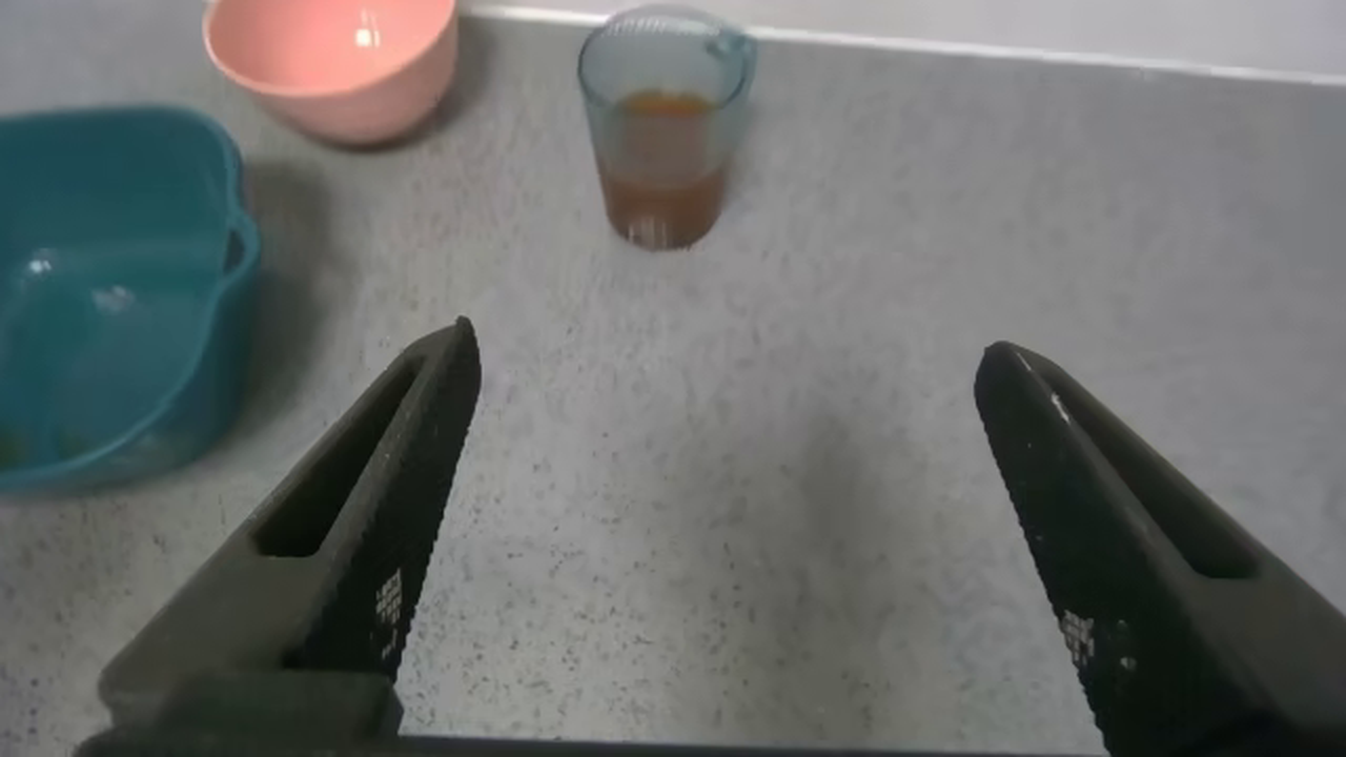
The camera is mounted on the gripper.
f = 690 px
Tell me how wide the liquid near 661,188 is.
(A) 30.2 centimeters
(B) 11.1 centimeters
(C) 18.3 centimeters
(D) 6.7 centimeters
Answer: D
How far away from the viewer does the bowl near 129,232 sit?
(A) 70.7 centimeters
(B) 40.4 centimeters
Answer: B
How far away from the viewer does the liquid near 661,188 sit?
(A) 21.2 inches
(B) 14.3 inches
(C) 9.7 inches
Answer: B
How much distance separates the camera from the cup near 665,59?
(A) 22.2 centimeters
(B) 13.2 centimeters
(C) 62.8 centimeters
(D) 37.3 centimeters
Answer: D
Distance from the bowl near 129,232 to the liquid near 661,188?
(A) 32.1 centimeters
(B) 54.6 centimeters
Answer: A
